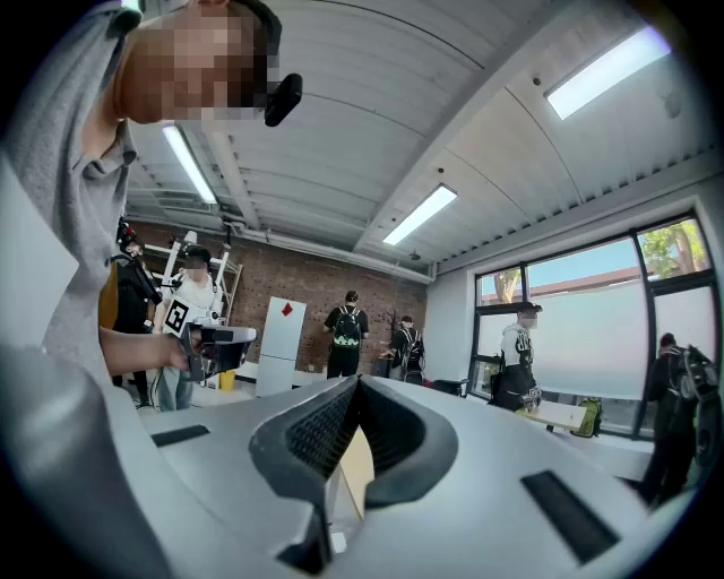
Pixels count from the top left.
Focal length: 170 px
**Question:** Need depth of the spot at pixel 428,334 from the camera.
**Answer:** 3.48 meters

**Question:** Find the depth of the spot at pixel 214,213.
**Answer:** 2.15 meters

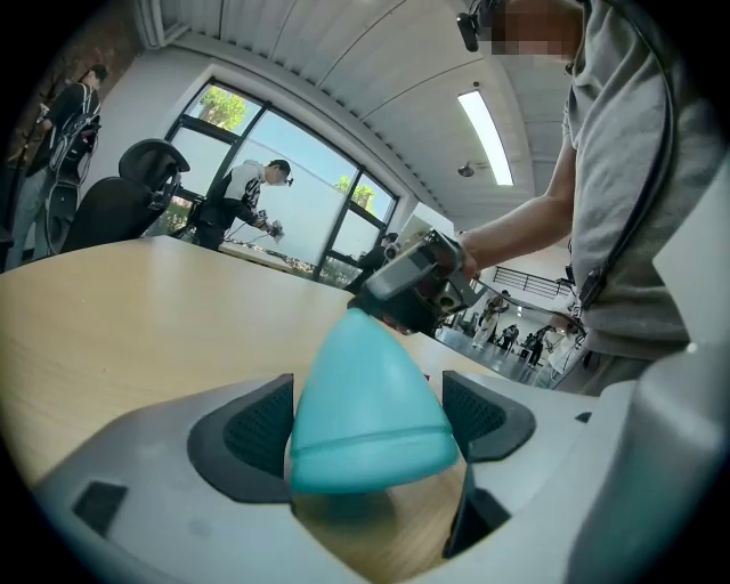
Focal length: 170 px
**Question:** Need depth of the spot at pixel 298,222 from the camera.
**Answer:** 2.25 meters

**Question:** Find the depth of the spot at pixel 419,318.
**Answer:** 0.23 meters

